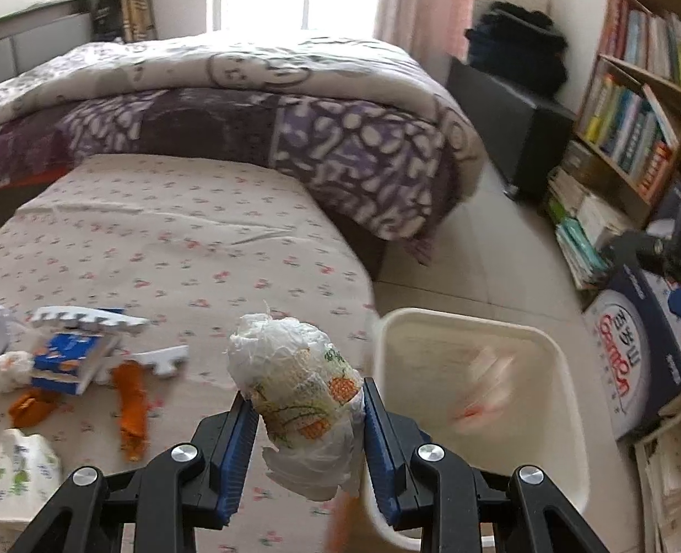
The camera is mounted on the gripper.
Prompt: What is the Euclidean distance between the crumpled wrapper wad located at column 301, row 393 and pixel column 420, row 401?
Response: 15.1 in

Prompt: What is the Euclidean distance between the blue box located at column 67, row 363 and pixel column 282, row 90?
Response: 21.2 in

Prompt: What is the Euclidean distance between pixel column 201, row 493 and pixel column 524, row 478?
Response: 3.0 in

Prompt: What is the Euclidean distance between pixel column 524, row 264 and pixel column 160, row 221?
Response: 35.7 in

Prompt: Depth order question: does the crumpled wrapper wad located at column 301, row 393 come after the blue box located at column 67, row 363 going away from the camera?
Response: no

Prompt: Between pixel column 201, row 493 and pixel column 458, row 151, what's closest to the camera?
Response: pixel column 201, row 493

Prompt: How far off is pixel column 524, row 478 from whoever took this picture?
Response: 2.4 in

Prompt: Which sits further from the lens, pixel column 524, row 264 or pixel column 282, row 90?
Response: pixel column 524, row 264

